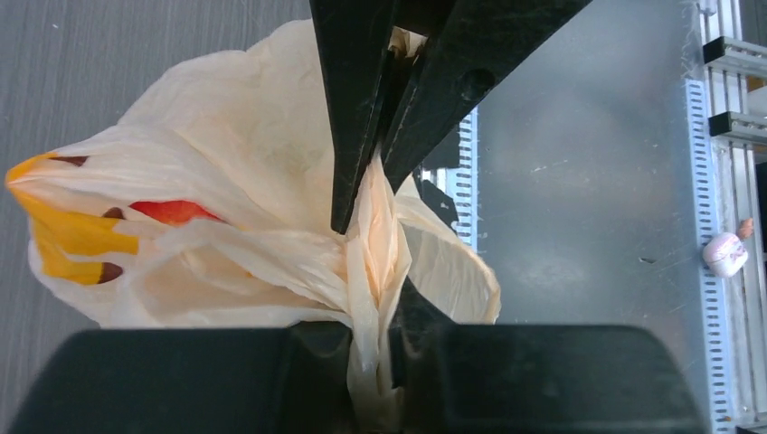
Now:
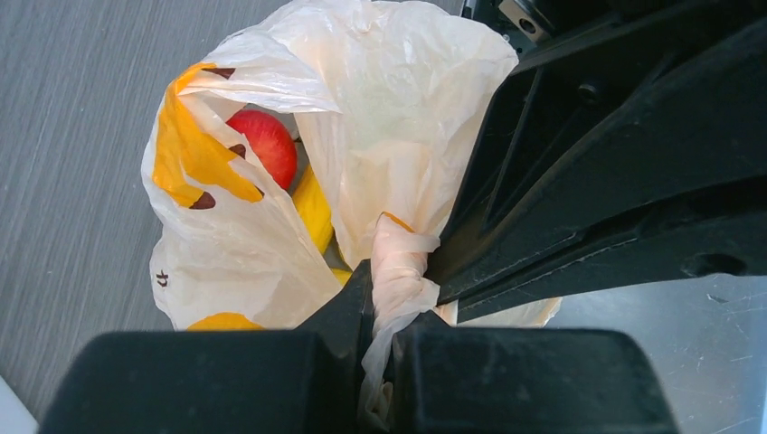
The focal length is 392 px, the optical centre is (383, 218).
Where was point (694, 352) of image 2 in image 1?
[638, 312]
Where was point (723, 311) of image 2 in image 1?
[654, 269]
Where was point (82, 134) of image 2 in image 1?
[2, 229]
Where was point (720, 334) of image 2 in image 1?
[656, 291]
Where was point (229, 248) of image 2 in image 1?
hidden
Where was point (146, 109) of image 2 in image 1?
hidden
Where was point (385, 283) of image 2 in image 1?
moved
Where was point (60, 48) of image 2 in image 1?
out of view
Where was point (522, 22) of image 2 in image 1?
moved
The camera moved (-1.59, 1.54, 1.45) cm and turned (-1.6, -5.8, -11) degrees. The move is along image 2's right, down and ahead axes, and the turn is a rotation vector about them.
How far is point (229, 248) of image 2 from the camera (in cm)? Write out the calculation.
Match in image 1: hidden, so can't triangulate
Depth by eye ≈ 13.2 cm
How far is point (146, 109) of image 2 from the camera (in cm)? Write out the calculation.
Match in image 1: hidden, so can't triangulate
Depth by eye ≈ 34.5 cm
